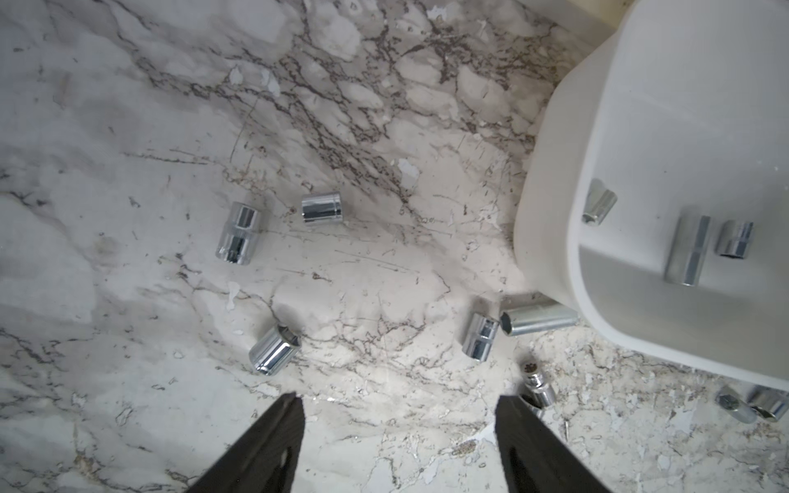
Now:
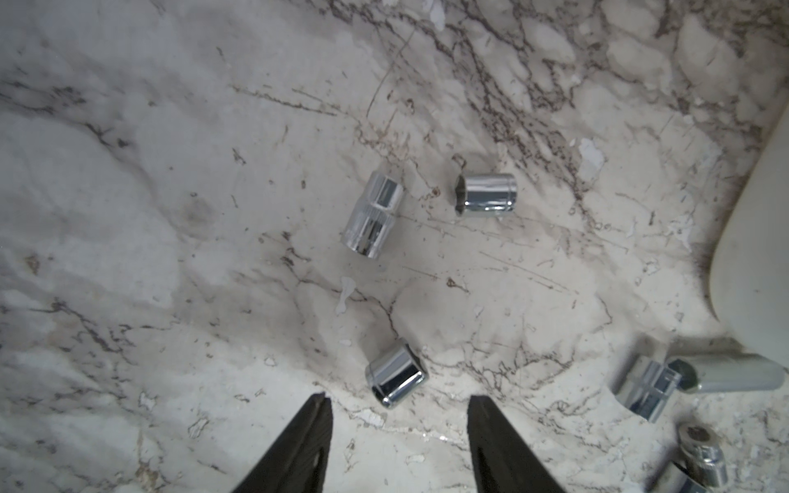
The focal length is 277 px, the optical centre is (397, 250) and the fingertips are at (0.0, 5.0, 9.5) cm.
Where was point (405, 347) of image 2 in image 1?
[279, 330]
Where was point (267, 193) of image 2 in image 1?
[160, 226]
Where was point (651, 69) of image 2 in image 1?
[442, 105]
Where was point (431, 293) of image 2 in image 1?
[301, 286]
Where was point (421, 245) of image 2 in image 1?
[287, 251]
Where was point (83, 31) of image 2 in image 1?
[4, 127]
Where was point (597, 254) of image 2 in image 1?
[428, 241]
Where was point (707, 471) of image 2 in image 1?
[540, 395]
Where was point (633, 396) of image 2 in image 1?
[471, 345]
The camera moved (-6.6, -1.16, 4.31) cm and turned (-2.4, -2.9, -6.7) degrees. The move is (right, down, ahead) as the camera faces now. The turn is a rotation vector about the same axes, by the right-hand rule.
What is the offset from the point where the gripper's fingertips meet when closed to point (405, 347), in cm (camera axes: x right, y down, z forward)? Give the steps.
In image 1: (279, 330)
Lens distortion: small
With the camera's turn undone = (279, 330) rotated by (2.4, 2.9, 6.7) degrees = (289, 303)
Shift in x = 289 − 405 = -116 px
Pixels from centre = 289 − 397 = -108 px
Depth = (focal length × move right − pixels from centre × move ahead) / shift = (277 × (-6.6) − (-108) × 4.31) / (-116) = (-1828.2 − (-465.48)) / (-116) = -1362.72 / (-116) = 11.7 cm
Right of the camera ≈ 0.3 cm
Down from the camera ≈ 3.8 cm
Offset = (right, down, depth) − fingertips = (0.3, 3.8, 11.7) − (0.0, 5.0, 9.5) = (0.3, -1.2, 2.2) cm
Between the fingers? no
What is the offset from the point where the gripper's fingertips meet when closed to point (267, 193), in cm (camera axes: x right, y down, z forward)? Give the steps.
In image 1: (160, 226)
Lens distortion: small
With the camera's turn undone = (160, 226) rotated by (2.4, 2.9, 6.7) degrees = (187, 190)
Shift in x = 187 − 267 = -80 px
Pixels from centre = 187 − 397 = -210 px
Depth = (focal length × move right − pixels from centre × move ahead) / shift = (277 × (-6.6) − (-210) × 4.31) / (-80) = (-1828.2 − (-905.1)) / (-80) = -923.1 / (-80) = 11.5 cm
Right of the camera = (x − centre x) × depth / focal length = (267 − 397) × 11.5 / 277 = -5.4 cm
Down from the camera = (y − centre y) × depth / focal length = (193 − 250) × 11.5 / 277 = -2.4 cm
Offset = (right, down, depth) − fingertips = (-5.4, -2.4, 11.5) − (0.0, 5.0, 9.5) = (-5.4, -7.4, 2.0) cm
Between the fingers? no
